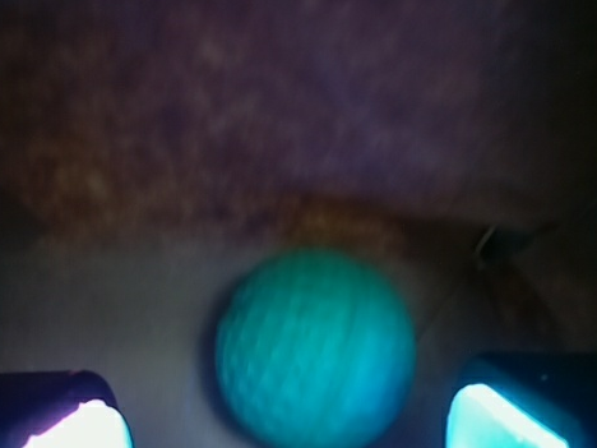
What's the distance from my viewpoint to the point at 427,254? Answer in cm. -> 11.6 cm.
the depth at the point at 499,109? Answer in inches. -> 3.0 in.
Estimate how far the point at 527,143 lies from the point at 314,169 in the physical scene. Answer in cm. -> 4.1 cm.
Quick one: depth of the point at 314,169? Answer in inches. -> 3.7 in.
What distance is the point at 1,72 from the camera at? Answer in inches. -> 2.7 in.
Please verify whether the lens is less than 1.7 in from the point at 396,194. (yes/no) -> No.
